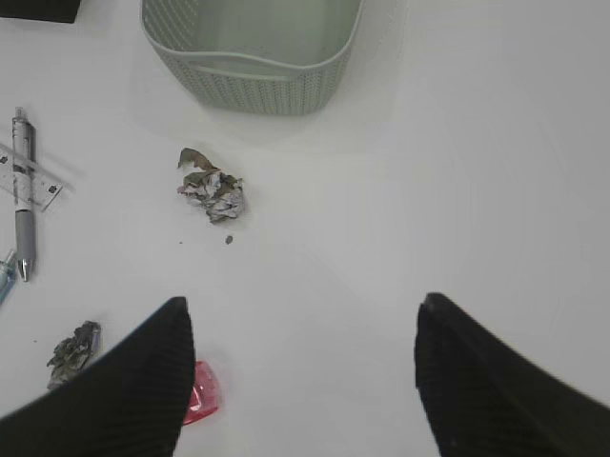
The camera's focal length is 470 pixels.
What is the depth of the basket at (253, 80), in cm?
32.2
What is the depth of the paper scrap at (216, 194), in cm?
35.9
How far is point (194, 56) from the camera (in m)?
0.30
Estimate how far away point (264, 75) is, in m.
0.32
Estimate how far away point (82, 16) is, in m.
0.43
